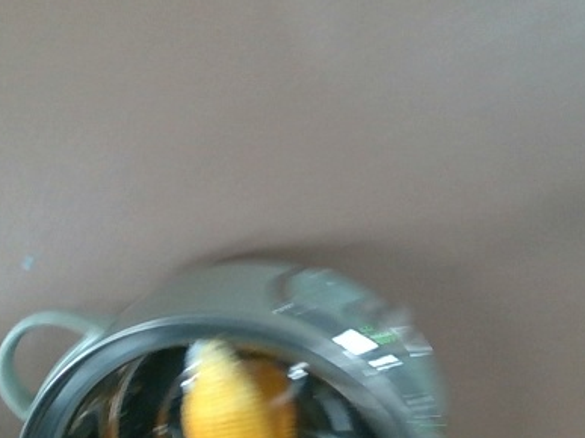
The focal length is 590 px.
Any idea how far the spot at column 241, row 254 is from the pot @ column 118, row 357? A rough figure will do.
Around 14 cm.
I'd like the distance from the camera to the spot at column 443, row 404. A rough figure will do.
Around 41 cm.
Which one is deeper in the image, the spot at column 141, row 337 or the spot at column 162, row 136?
The spot at column 162, row 136.
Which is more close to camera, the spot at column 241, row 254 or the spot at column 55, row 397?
The spot at column 55, row 397.
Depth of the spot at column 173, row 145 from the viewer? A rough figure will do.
Around 41 cm.
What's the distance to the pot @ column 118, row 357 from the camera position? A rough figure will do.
Around 30 cm.
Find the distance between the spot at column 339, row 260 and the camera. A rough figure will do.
Around 41 cm.
